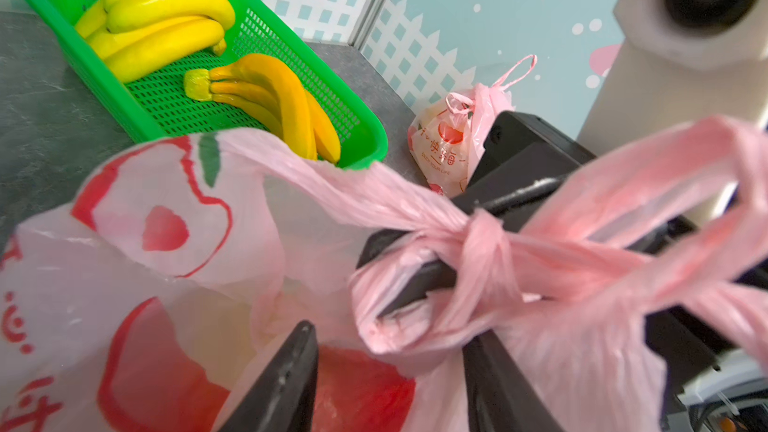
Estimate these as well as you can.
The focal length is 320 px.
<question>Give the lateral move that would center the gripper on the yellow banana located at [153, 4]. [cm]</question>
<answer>26.3 cm left</answer>
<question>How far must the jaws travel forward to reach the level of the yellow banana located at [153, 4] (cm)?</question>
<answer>33.5 cm</answer>
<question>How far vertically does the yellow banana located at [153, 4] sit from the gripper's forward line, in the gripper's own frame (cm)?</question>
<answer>8.9 cm up</answer>
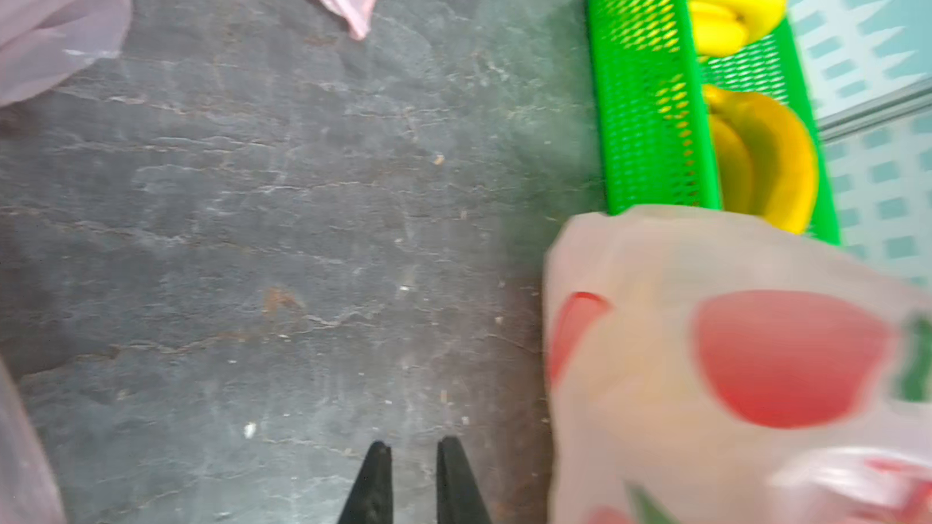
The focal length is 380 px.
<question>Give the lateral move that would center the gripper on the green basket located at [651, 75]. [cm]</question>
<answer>19.5 cm right</answer>
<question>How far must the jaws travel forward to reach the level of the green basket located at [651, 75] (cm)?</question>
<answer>28.0 cm</answer>
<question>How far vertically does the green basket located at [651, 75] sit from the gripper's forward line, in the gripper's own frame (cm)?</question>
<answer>7.7 cm up</answer>
